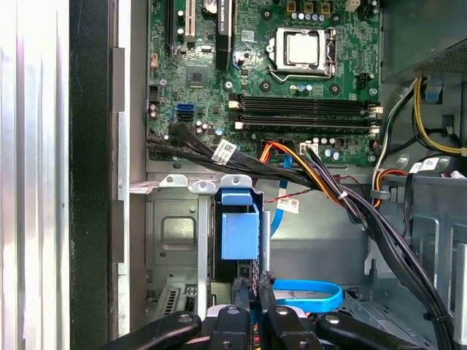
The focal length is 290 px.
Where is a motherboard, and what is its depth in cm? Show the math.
Location: (253, 72)
Edges: (149, 82), (378, 82)
Apparent span = 378 - 149 = 229 px
True span ~ 24.3 cm
Distance from the camera = focal length * true span / apparent span = 290 * 24.3 / 229 = 30.8 cm
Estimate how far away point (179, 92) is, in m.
0.293
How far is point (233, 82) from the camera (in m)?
0.298
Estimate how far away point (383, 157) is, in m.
0.305
